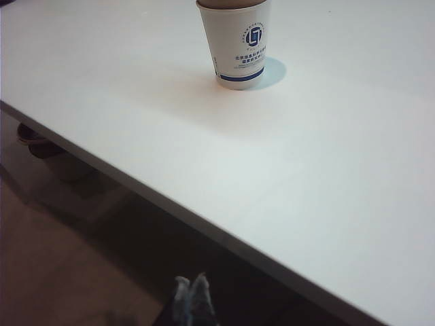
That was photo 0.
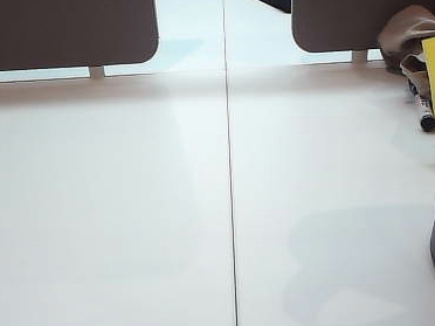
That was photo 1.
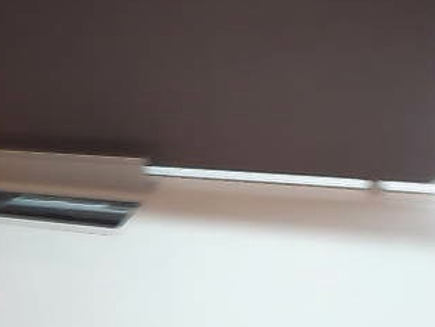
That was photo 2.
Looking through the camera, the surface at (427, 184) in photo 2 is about 81.2cm away.
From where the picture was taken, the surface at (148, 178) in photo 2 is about 91.5cm away.
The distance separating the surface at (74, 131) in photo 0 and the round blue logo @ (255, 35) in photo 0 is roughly 20.1cm.
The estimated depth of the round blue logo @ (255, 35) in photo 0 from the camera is 29.7cm.
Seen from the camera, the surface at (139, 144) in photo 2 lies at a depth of 91.5cm.
